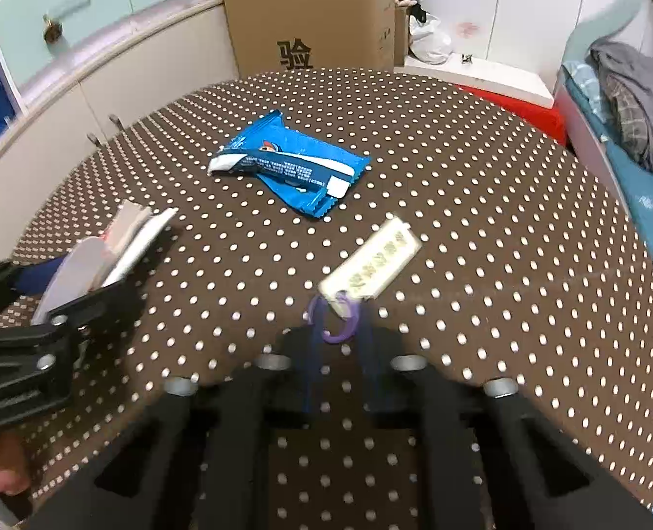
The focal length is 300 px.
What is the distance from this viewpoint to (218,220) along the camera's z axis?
170 millimetres

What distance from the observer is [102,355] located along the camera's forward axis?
12.8 centimetres

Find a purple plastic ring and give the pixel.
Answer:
(351,325)

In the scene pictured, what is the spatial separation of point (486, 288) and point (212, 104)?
29.2 cm

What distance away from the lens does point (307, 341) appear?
9.0cm

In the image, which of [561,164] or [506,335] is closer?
[506,335]

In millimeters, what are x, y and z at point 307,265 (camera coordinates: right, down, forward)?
(-9, 0, 148)

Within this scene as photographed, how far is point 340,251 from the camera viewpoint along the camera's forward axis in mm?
150

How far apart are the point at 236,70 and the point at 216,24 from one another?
0.190 metres

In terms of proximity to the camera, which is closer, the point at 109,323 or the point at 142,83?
the point at 109,323

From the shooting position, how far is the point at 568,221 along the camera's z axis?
14.3cm

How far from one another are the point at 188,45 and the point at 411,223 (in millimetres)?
827

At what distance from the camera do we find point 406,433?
0.338 feet

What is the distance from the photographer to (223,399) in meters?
0.063

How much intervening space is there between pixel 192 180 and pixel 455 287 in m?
0.182

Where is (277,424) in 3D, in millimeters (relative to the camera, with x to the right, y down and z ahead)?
(-12, 40, 67)

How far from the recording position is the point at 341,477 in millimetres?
96
